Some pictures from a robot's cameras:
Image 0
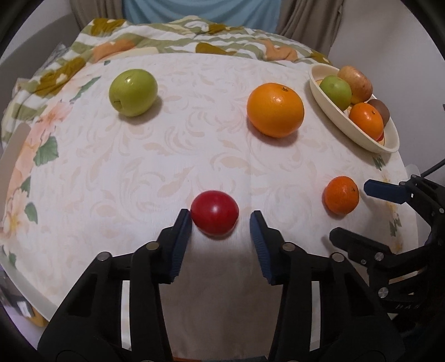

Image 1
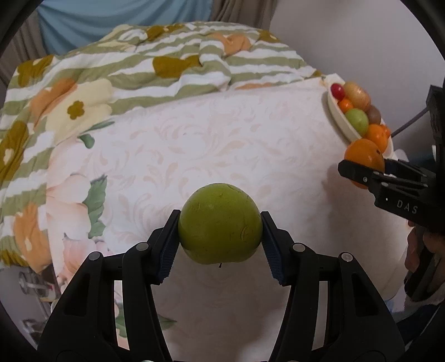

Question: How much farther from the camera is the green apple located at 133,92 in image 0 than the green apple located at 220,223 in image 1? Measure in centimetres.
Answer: 5.2 cm.

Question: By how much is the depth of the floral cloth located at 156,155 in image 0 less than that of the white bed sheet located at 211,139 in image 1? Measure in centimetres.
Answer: 5.0 cm.

